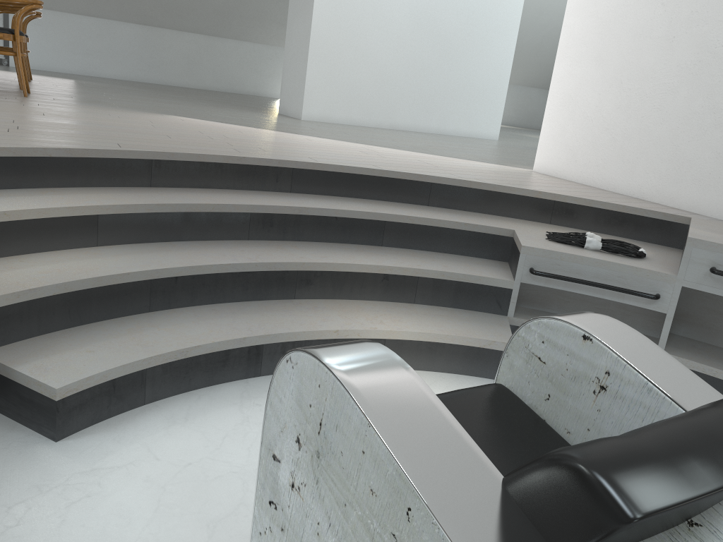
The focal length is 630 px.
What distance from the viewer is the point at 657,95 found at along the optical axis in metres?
3.62

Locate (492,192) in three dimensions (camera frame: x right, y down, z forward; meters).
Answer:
(0.73, -0.33, 3.49)

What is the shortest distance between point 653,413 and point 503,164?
3581mm

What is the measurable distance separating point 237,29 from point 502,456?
1059 centimetres

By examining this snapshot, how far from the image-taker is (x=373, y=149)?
4456mm

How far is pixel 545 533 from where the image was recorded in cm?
84

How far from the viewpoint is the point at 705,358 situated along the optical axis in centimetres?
274

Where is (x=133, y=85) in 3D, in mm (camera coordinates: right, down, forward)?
(-3239, -2369, 8903)

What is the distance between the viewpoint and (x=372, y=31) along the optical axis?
21.8 feet

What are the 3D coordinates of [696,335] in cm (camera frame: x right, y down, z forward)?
(159, 39, 296)

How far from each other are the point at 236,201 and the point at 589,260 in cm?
164

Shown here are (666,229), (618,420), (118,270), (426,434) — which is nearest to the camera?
(426,434)

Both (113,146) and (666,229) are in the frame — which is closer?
(113,146)

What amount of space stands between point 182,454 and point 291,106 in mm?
5424

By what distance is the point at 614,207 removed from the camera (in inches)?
132

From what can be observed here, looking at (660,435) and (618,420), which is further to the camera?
(618,420)

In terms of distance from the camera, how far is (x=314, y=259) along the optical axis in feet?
9.19

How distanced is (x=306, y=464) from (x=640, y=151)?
3285 mm

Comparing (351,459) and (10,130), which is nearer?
(351,459)

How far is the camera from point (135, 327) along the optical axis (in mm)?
2266

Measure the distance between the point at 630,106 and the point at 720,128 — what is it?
599 mm

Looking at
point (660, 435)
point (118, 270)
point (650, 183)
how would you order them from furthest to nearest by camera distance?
point (650, 183) > point (118, 270) > point (660, 435)

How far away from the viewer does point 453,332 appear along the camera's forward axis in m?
2.64
